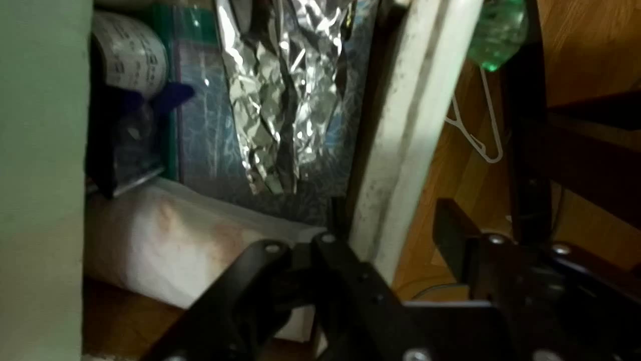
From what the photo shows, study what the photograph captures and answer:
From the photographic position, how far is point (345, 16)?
21.1cm

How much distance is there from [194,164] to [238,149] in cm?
3.4

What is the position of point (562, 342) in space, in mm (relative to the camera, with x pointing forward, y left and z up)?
(74, -48, -32)

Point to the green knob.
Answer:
[501,35]

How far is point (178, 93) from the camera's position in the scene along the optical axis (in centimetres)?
24.5

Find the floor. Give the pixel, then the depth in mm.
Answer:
(576, 45), 835 mm

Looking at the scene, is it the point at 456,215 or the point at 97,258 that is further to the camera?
the point at 97,258

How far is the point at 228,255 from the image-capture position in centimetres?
23.3

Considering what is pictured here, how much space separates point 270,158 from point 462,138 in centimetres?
77.5

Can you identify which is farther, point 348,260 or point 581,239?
point 581,239

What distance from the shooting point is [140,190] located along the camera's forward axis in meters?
0.244

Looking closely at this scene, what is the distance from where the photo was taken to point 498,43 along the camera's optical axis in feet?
0.558

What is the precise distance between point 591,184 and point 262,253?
562mm

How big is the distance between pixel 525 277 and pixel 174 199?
8.34 inches

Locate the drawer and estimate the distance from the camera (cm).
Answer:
(402, 151), 14.2 cm

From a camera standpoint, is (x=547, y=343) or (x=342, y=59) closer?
(x=547, y=343)

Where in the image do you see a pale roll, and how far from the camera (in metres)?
(185, 240), 0.237 metres

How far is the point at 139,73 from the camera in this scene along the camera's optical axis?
21.3cm

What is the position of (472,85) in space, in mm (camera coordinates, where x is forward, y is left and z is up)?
(871, -354, 228)

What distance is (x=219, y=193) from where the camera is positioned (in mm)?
258

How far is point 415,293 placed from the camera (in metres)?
1.044
